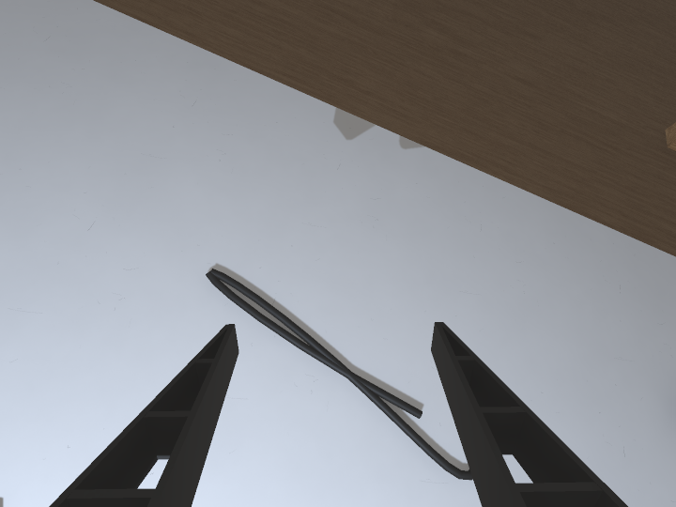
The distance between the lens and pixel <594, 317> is 40 cm.
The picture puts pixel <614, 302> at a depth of 41 cm.
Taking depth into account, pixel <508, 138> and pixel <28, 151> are 183 cm apart.
